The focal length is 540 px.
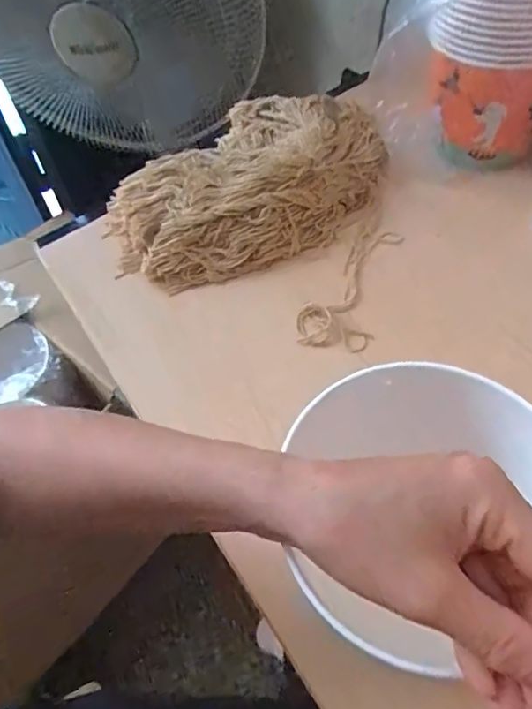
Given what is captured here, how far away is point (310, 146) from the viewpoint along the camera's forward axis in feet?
1.902

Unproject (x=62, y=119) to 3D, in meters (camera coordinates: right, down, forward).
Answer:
(-0.341, -0.393, 0.883)

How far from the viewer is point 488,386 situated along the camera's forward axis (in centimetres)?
31.2

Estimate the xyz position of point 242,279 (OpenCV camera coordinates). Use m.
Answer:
(-0.025, -0.080, 0.569)

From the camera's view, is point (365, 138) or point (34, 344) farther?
point (34, 344)

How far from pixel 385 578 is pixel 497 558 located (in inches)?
2.27

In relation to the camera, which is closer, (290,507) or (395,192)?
(290,507)

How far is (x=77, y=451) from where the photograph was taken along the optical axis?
0.306 metres

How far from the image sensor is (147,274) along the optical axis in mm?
575

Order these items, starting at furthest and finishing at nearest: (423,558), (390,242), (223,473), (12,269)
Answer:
1. (12,269)
2. (390,242)
3. (223,473)
4. (423,558)

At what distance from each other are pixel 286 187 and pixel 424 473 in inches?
16.19

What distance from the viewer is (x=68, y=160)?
1.087 meters

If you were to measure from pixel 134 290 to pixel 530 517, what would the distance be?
0.458m

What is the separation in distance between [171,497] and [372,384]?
135 millimetres

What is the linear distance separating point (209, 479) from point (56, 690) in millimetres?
351

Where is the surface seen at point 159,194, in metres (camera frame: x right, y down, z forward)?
(-0.121, -0.181, 0.600)

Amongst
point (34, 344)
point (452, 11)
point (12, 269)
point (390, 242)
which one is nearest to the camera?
point (452, 11)

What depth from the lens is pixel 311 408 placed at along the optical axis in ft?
1.071

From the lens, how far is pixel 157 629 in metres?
0.499

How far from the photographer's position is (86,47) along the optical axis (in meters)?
0.723

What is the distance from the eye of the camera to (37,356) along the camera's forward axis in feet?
2.985

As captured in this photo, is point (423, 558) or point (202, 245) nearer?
point (423, 558)

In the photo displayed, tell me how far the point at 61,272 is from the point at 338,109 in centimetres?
37.7
